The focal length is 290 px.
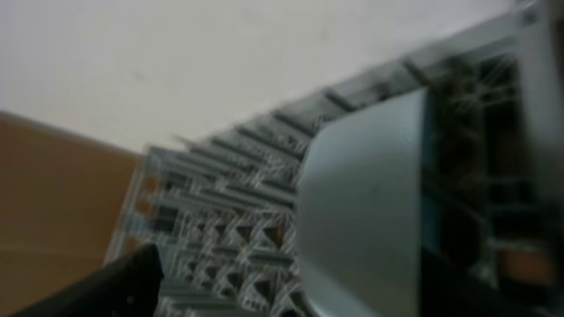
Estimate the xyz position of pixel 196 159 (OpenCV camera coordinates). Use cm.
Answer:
(-13.0, 0.1, 42.5)

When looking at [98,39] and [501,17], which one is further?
[98,39]

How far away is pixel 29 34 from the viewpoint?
0.945ft

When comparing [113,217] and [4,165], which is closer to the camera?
[4,165]

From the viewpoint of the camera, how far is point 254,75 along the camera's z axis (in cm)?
29.0

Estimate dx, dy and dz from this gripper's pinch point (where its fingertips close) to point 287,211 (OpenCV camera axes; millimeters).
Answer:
(5, 20, 197)

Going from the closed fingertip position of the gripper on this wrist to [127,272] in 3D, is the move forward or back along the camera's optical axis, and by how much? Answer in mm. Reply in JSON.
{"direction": "back", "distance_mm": 20}

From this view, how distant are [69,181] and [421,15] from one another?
2.093 feet

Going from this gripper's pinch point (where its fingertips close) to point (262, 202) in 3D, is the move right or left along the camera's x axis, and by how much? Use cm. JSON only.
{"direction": "left", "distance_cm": 2.4}

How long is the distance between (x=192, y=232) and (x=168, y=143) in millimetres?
200

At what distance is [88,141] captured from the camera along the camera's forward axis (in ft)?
1.894

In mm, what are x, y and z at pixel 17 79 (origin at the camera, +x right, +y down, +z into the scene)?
(-362, -107, 384)

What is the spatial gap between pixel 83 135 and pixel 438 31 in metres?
0.626

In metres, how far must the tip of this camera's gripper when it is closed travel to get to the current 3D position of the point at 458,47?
0.194

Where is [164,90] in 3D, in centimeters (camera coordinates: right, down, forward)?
(-14.6, -8.4, 34.7)

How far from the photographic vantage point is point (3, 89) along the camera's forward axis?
42.1cm

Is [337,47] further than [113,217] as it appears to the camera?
No

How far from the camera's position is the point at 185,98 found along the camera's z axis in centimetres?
35.8

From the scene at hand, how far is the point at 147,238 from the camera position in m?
0.439

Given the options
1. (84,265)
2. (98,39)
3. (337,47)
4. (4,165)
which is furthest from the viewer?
(84,265)

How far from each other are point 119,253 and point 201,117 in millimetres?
233

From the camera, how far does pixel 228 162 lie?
387mm

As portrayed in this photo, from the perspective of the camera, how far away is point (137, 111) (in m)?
0.419

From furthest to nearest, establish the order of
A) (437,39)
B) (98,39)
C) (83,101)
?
1. (83,101)
2. (98,39)
3. (437,39)

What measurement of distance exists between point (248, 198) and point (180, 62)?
0.545 feet

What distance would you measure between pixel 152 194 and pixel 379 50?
39.4 cm

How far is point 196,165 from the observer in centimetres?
43.1
